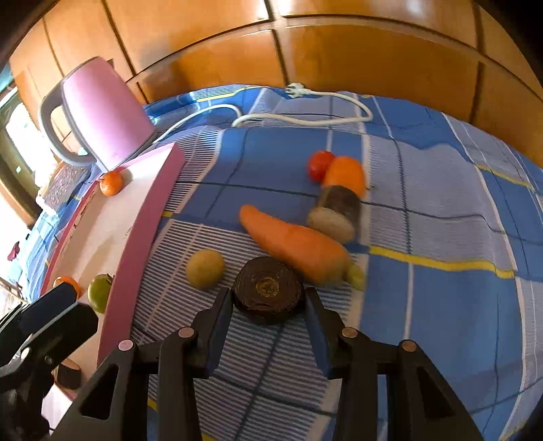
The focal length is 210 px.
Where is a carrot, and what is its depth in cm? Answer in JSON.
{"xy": [323, 261], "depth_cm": 11.2}
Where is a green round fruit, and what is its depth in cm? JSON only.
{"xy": [98, 290], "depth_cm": 11.8}
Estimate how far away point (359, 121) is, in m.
0.22
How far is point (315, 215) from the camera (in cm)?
12.9
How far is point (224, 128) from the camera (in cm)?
25.8
